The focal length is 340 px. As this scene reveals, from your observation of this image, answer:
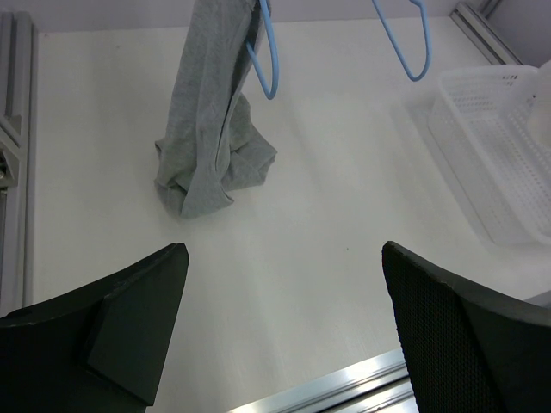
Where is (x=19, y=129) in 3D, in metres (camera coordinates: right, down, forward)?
(-0.373, -0.111, 0.475)

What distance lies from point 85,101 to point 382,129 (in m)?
0.541

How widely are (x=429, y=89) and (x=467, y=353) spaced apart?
774mm

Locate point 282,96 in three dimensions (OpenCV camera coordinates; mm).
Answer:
(5, -214, 652)

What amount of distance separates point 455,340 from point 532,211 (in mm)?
682

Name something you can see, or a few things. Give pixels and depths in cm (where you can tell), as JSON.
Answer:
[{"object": "table", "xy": [301, 198], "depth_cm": 55.1}, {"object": "white basket", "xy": [491, 147]}]

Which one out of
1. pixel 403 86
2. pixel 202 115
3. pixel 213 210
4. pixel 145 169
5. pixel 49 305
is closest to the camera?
pixel 49 305

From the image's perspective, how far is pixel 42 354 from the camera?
62mm

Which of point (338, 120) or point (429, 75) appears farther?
point (429, 75)

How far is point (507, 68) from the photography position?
0.638 meters

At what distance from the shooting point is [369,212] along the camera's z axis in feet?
1.841

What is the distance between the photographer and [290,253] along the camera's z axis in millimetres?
504

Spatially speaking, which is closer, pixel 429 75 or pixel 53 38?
pixel 53 38

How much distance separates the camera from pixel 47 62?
595 millimetres

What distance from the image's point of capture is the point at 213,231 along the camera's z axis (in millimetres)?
499

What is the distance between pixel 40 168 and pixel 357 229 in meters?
0.495

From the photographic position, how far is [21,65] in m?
0.549

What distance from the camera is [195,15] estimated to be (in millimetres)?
335
